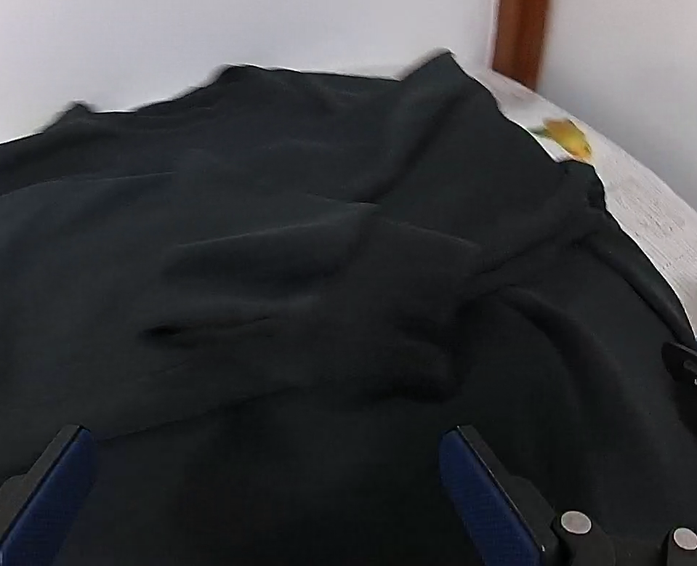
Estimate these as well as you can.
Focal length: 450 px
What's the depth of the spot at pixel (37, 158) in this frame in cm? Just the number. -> 27.7
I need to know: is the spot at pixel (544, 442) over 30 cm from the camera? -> No
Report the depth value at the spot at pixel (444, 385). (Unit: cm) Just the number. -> 17.9
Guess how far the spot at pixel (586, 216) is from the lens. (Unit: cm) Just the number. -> 24.8
